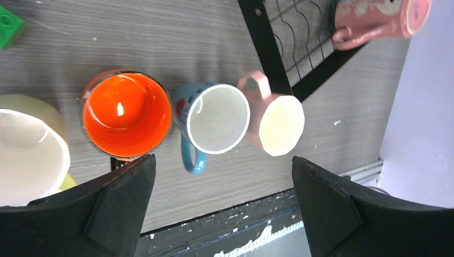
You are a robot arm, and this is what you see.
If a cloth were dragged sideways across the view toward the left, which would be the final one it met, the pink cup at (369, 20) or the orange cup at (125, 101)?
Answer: the orange cup
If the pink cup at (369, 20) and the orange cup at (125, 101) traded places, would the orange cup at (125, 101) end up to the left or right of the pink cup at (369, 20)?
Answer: right
